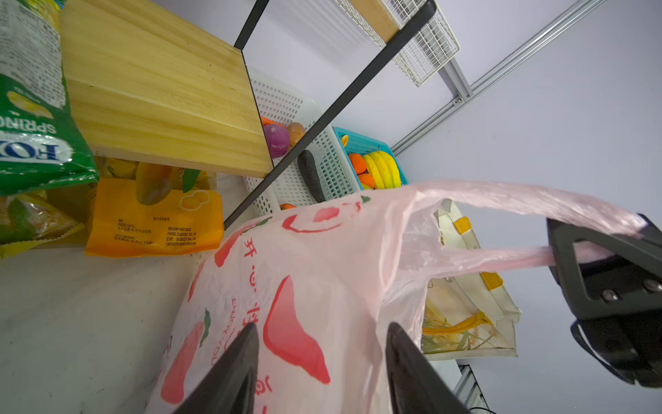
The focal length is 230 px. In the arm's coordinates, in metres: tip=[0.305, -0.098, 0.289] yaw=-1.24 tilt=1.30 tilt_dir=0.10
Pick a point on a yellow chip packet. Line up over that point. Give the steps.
Yellow chip packet: at (178, 226)
Spot straight below the gripper: (223, 375)
Offset right in the picture ≈ -0.057 m
Offset up in the picture ≈ 0.145 m
Picture right, in the arm's axes = (cos(yaw), sin(yaw)) = (cos(-1.24), sin(-1.24)) = (0.325, -0.946)
Picture up, in the arm's axes = (-sin(yaw), cos(yaw)) = (0.946, 0.325)
Move = offset right × picture right + offset up × picture up = -0.057 × (0.325, -0.946) + 0.145 × (0.946, 0.325) = (0.119, 0.101) m
New position = tip + move = (0.305, -0.098) + (0.119, 0.101) = (0.424, 0.003) m
Length of the move = √(0.119² + 0.101²) = 0.156 m
Lined up before the move (within 0.02 m)? 0.156 ≥ 0.02, so no
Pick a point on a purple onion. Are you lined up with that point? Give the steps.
Purple onion: at (277, 134)
Spot straight below the gripper: (223, 375)
Offset right in the picture ≈ 0.031 m
Offset up in the picture ≈ 0.406 m
Picture right, in the arm's axes = (cos(yaw), sin(yaw)) = (cos(-1.24), sin(-1.24)) = (0.325, -0.946)
Picture up, in the arm's axes = (-sin(yaw), cos(yaw)) = (0.946, 0.325)
Move = offset right × picture right + offset up × picture up = 0.031 × (0.325, -0.946) + 0.406 × (0.946, 0.325) = (0.394, 0.103) m
New position = tip + move = (0.305, -0.098) + (0.394, 0.103) = (0.699, 0.005) m
Length of the move = √(0.394² + 0.103²) = 0.407 m
Lined up (within 0.02 m)? 0.407 ≥ 0.02, so no
